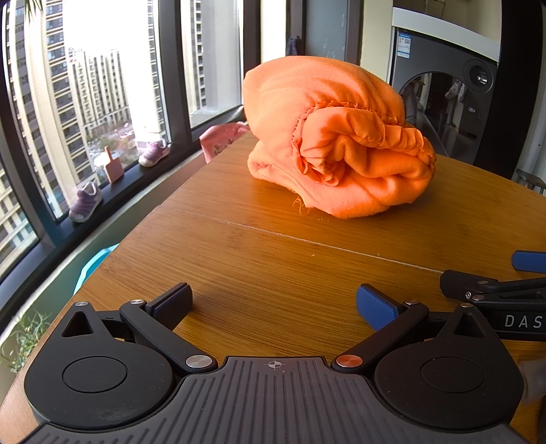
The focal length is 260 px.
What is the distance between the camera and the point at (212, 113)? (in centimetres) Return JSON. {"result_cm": 135.0}
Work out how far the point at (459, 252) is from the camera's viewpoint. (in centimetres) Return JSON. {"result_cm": 20.3}
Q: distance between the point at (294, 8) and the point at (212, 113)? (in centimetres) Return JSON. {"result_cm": 81.7}
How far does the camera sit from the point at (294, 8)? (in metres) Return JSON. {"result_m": 1.091}
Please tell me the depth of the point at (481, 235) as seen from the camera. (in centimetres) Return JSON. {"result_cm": 22.1}
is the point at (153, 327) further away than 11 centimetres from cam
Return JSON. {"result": false}
